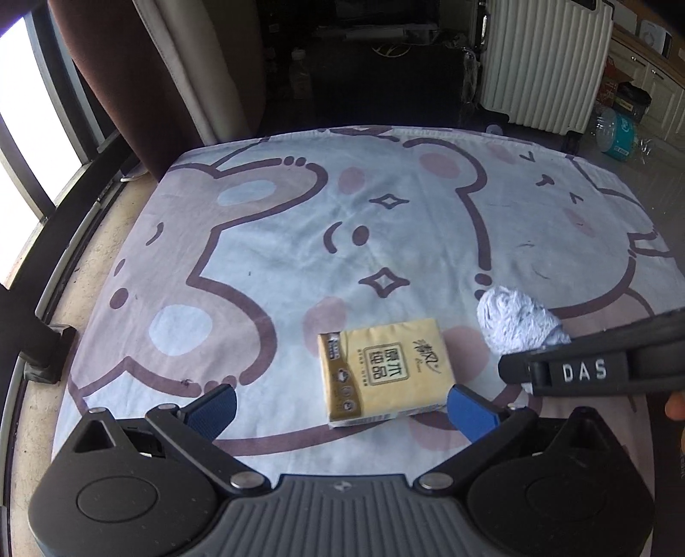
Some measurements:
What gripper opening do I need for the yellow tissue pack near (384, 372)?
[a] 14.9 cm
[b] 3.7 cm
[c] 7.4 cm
[c] 7.4 cm
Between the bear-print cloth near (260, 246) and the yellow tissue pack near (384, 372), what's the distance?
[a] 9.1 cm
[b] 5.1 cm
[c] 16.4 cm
[c] 16.4 cm
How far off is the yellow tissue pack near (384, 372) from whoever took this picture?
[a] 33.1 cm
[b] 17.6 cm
[b] 17.6 cm
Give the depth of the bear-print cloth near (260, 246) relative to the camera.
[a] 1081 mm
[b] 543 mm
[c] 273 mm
[c] 273 mm
